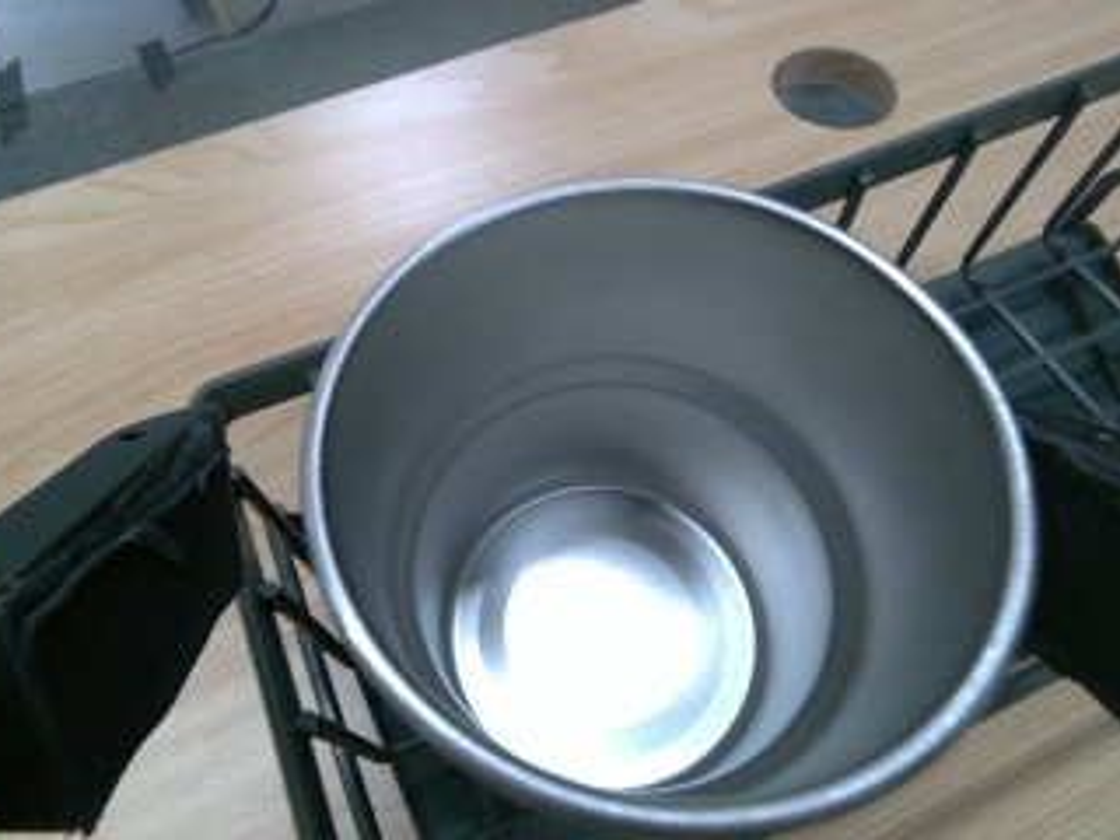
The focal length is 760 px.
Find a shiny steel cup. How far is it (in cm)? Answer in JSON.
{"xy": [635, 551], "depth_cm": 13.1}
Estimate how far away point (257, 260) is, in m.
0.268
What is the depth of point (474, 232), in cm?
8.5
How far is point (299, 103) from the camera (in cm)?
126.7
